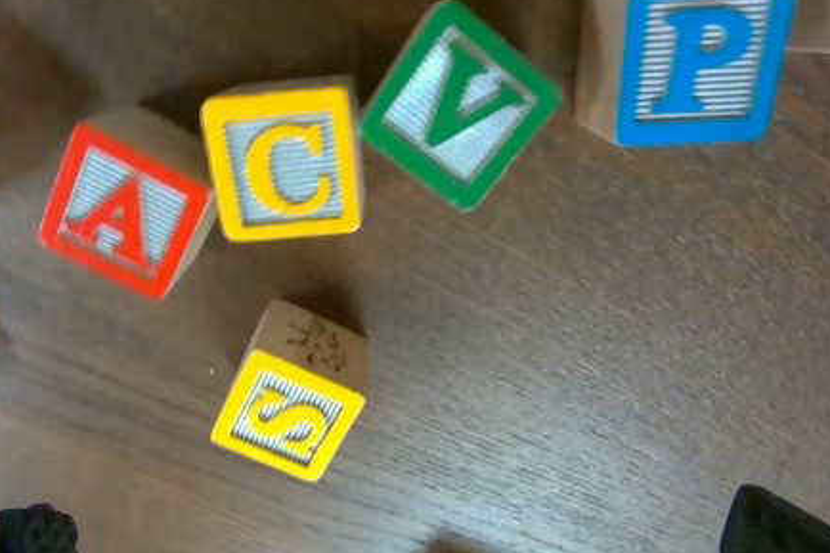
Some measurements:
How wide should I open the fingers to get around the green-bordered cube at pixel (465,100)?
3.0 centimetres or so.
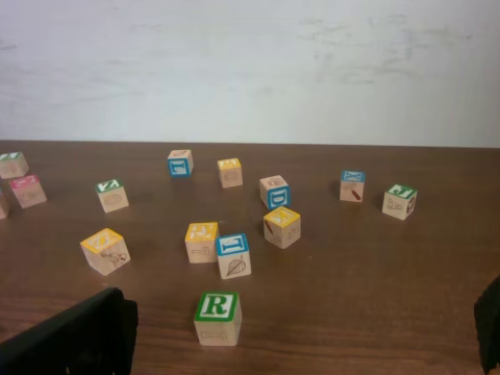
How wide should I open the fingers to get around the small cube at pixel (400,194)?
3.6 centimetres or so.
